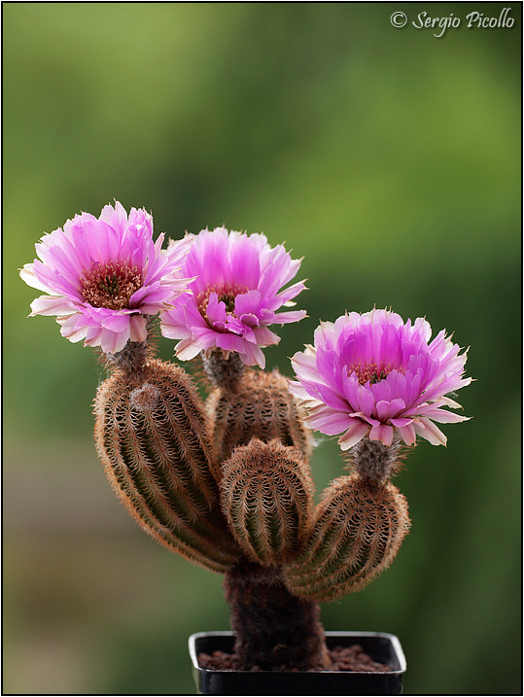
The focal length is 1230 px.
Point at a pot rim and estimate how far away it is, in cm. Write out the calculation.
Location: (327, 634)
Opposite edges: (189, 649), (402, 651)
Span in pixels = √((402 - 189)² + (651 - 649)²) = 213 px
Physical span ≈ 8.0 cm
Depth = focal length × physical span / span in pixels = 1230 × 8.0 / 213 = 46.2 cm
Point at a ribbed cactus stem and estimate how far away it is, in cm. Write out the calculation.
Location: (164, 461)
Opposite edges: (125, 369), (213, 570)
Span in pixels = √((213 - 125)² + (570 - 369)²) = 219 px
Physical span ≈ 7.4 cm
Depth = focal length × physical span / span in pixels = 1230 × 7.4 / 219 = 41.6 cm
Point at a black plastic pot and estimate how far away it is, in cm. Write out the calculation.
Location: (302, 679)
Opposite edges: (193, 671), (405, 667)
Span in pixels = √((405 - 193)² + (671 - 667)²) = 212 px
Physical span ≈ 7.4 cm
Depth = focal length × physical span / span in pixels = 1230 × 7.4 / 212 = 42.9 cm
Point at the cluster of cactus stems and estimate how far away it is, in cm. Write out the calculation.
Location: (246, 496)
Opposite edges: (109, 356), (345, 592)
Span in pixels = √((345 - 109)² + (592 - 356)²) = 334 px
Physical span ≈ 11.4 cm
Depth = focal length × physical span / span in pixels = 1230 × 11.4 / 334 = 42.0 cm
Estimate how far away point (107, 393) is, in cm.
41.3
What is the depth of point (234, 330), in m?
0.402
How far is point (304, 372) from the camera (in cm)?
40.0
